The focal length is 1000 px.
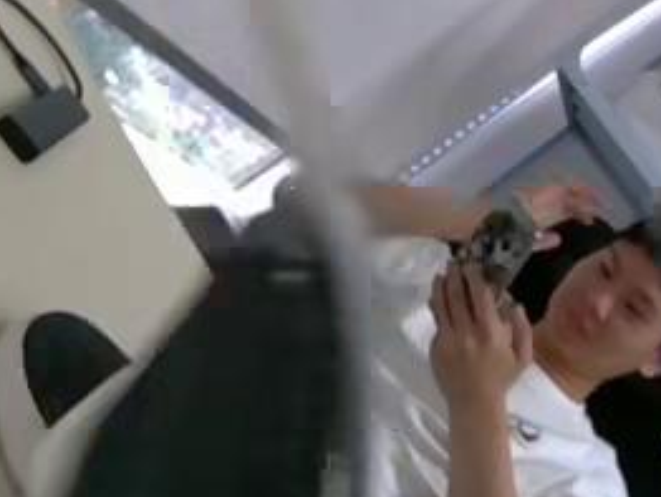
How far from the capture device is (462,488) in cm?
92.7

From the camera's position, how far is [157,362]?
0.08 metres

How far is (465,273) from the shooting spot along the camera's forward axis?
35.64 inches

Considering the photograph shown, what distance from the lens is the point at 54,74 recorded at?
0.64 meters

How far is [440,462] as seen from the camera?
0.95 m

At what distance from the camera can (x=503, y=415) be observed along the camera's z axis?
3.023ft
